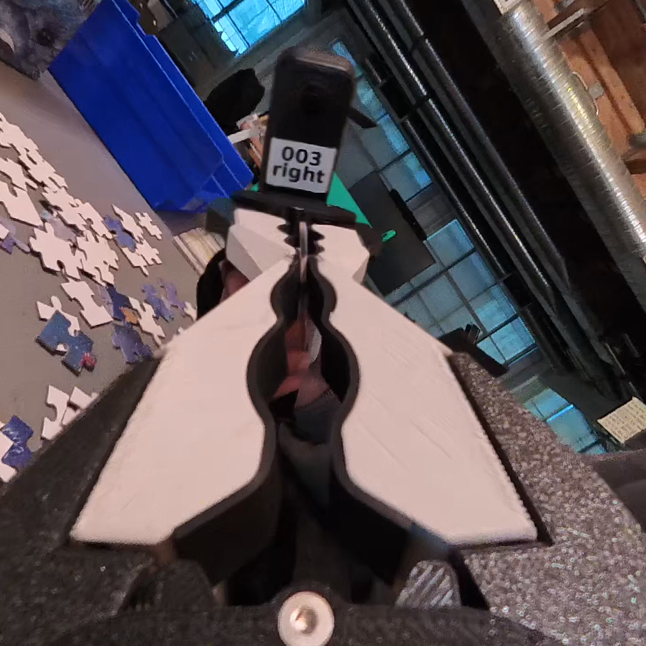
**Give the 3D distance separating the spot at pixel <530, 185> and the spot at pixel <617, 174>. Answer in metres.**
The actual distance between the spot at pixel <530, 185> and the spot at pixel <617, 174> is close to 1.405 m.

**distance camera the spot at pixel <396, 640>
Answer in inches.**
In camera coordinates, the spot at pixel <396, 640> has a depth of 2.0 in.

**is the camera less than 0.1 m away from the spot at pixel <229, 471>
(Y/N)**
Y.

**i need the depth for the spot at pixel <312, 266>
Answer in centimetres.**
Seen from the camera, the spot at pixel <312, 266> lies at a depth of 12.6 cm.

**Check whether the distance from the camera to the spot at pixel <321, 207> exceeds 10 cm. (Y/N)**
Y.

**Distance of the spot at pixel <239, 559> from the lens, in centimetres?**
The estimated depth of the spot at pixel <239, 559> from the camera is 7.5 cm.

